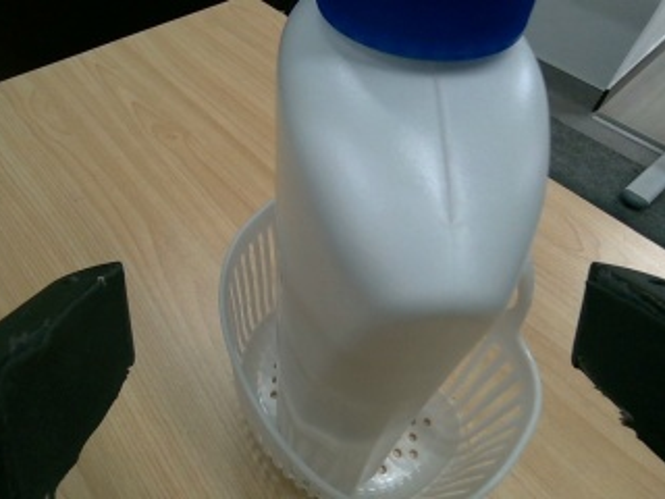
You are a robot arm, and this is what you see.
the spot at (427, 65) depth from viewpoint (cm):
7.5
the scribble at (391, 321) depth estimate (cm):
scribble not visible
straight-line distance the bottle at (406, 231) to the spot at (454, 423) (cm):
19.5
